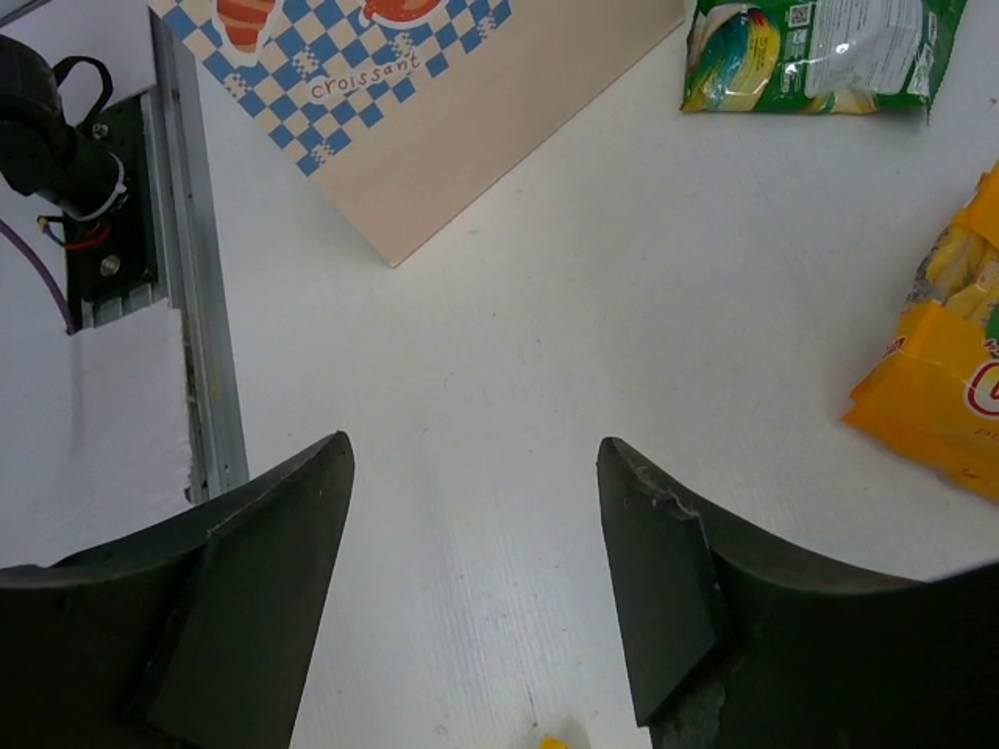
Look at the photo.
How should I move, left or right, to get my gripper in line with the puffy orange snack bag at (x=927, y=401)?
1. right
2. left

1

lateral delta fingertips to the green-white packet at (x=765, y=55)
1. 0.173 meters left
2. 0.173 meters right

2

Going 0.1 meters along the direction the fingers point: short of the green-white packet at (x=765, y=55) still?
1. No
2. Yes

2

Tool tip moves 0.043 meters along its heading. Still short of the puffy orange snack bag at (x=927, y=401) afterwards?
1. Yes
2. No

1

